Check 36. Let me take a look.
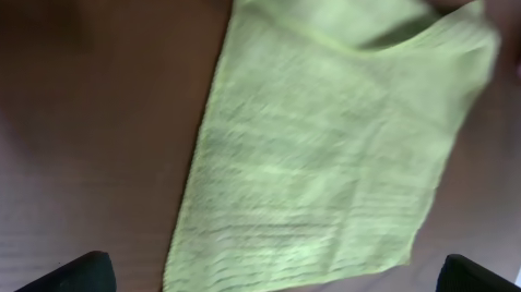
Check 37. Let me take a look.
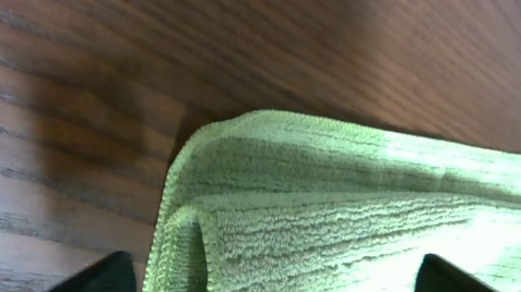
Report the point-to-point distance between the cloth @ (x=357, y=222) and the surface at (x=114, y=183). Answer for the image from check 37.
92 mm
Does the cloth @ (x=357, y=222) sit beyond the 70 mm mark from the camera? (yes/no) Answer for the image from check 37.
yes
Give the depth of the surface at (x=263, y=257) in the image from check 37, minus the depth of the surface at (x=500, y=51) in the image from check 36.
-289 mm
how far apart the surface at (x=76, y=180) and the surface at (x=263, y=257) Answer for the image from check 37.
67 mm
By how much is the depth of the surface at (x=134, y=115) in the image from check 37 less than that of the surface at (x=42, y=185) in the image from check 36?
31 mm
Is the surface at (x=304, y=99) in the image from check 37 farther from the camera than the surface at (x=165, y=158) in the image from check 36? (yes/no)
no
